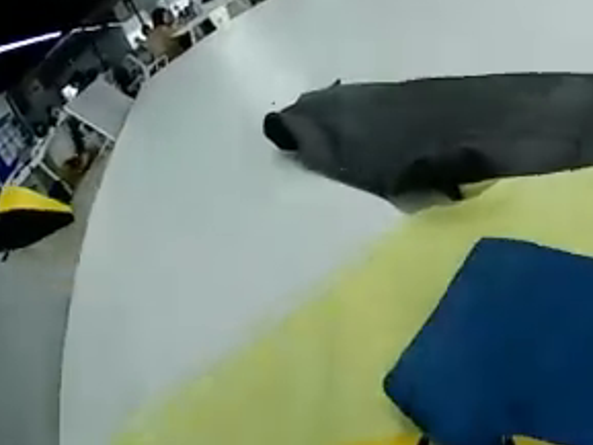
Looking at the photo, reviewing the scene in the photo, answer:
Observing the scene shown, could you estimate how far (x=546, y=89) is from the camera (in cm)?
22.4

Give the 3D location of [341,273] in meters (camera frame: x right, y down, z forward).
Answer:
(0.022, 0.025, 0.209)

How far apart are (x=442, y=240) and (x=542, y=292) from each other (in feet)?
0.183

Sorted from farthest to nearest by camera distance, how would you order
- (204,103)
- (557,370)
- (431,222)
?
(204,103), (431,222), (557,370)

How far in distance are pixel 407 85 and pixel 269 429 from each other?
0.263 metres

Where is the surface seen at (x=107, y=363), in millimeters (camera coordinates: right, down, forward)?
(-142, 93, 278)

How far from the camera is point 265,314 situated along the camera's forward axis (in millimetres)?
219

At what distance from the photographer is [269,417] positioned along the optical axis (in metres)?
0.172

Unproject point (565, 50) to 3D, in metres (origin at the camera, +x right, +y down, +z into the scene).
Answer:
(0.186, -0.133, 0.254)

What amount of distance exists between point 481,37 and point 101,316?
1.316 feet

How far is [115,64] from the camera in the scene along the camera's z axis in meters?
5.612

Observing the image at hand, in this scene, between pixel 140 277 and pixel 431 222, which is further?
pixel 140 277

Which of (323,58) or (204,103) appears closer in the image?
(323,58)

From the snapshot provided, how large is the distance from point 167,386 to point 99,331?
0.127 m

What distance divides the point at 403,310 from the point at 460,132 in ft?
0.395

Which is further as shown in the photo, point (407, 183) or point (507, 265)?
point (407, 183)

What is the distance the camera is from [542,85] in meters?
0.230

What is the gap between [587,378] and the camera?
0.105 meters

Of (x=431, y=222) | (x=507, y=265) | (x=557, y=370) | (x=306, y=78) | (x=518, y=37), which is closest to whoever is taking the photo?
(x=557, y=370)

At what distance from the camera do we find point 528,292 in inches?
5.52

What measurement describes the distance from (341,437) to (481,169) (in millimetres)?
134

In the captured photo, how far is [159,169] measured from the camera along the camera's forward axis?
0.514 meters

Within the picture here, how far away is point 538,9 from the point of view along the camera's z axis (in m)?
0.332
